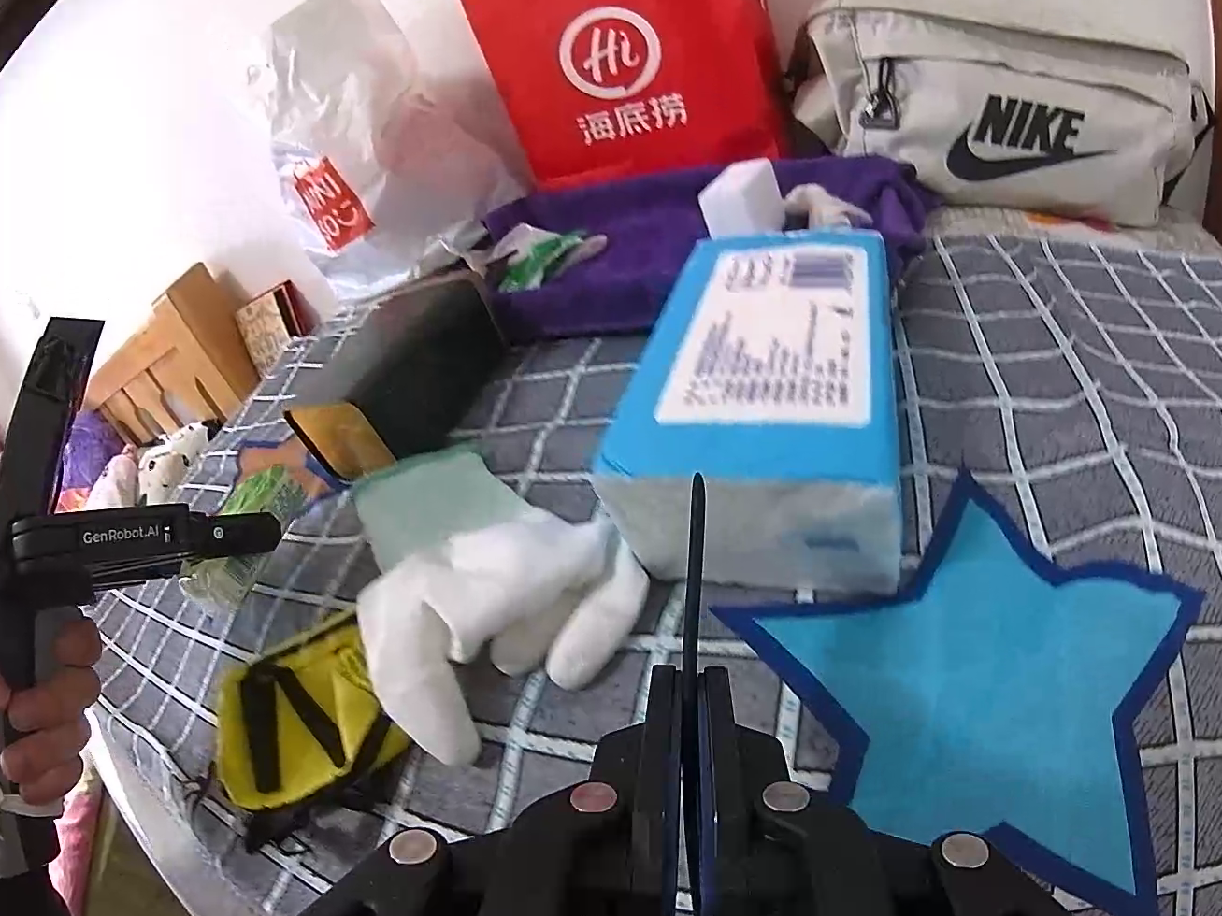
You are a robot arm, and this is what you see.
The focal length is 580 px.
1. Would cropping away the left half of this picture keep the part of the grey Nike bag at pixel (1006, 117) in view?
yes
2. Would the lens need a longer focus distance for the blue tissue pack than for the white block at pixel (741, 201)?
no
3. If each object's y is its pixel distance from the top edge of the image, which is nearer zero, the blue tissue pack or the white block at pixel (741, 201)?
the white block
